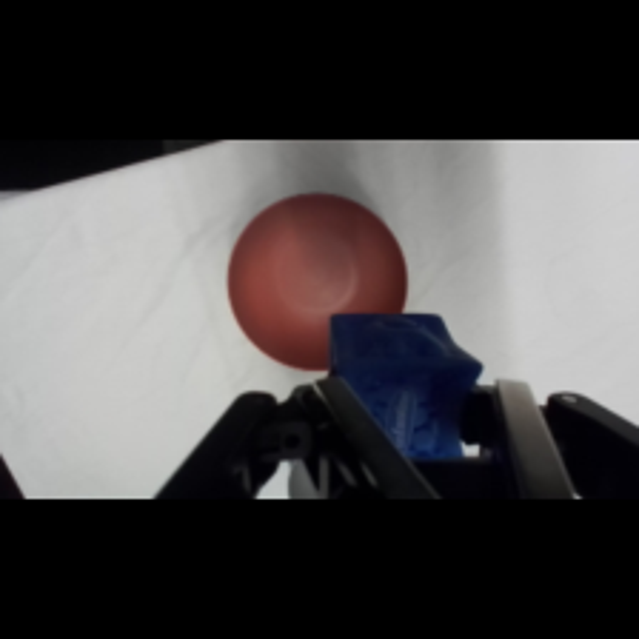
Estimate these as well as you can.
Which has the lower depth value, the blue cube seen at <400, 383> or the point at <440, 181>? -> The blue cube seen at <400, 383>
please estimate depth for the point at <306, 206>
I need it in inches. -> 13.1 inches
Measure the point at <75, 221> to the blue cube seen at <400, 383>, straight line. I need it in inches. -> 15.8 inches
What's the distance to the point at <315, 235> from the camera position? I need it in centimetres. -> 36.9 centimetres
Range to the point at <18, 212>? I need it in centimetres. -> 36.6 centimetres
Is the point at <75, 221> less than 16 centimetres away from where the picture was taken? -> No
